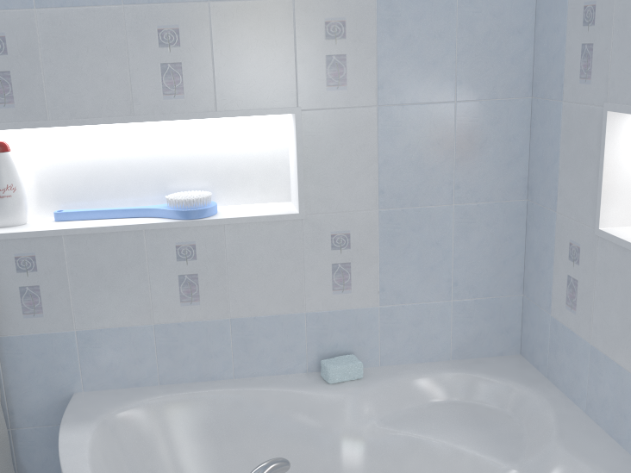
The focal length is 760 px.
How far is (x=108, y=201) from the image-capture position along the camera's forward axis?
2.56m

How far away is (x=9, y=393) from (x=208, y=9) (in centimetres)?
139

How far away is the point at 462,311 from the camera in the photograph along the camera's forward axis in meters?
2.65

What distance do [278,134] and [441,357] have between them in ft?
3.14

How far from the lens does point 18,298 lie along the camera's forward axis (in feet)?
7.86

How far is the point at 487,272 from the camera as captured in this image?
263 centimetres

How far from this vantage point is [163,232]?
2421mm

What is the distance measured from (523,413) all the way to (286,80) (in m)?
1.27

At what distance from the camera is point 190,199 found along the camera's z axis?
95.7 inches

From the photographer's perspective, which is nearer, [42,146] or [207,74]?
[207,74]

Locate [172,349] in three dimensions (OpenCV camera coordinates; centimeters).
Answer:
(-48, 38, 252)

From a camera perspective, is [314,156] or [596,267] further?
[314,156]

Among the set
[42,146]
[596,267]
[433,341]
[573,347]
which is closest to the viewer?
[596,267]

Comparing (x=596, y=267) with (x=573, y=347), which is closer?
(x=596, y=267)

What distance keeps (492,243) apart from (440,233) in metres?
0.19

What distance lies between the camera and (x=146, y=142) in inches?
99.8

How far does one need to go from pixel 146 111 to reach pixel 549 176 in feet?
4.12

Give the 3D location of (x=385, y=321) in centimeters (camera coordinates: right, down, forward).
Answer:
(24, 29, 261)

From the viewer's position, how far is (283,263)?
251 cm

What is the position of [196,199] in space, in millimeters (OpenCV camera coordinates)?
(-385, -119, 2451)

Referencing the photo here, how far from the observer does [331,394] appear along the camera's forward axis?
2470 millimetres

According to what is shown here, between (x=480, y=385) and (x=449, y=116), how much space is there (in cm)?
89

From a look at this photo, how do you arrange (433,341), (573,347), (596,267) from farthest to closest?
(433,341)
(573,347)
(596,267)
